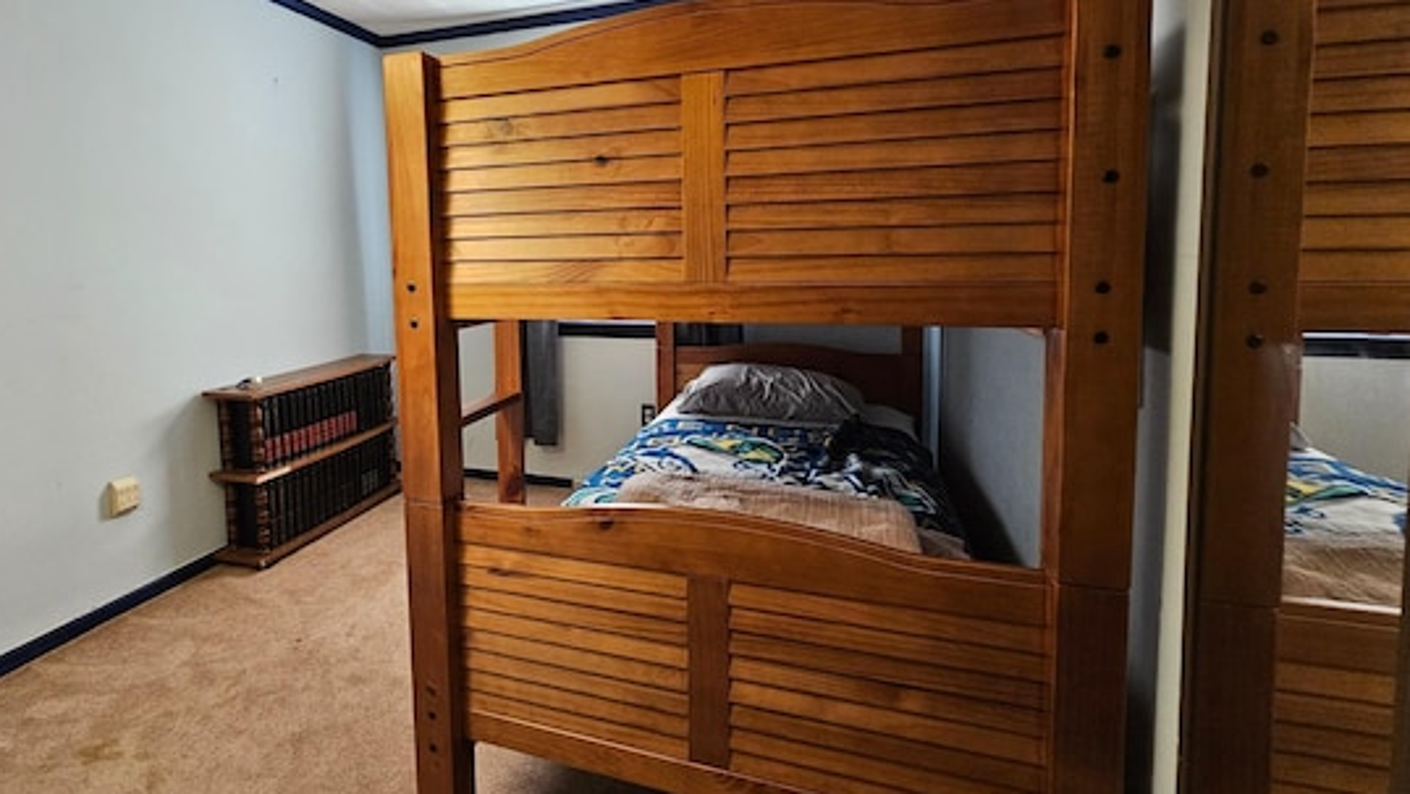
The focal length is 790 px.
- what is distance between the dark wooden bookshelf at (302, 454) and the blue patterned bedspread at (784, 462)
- 1.82 m.
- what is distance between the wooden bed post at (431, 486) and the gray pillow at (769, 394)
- 1.44 m.
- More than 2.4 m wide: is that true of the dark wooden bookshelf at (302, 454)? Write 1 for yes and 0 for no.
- 0
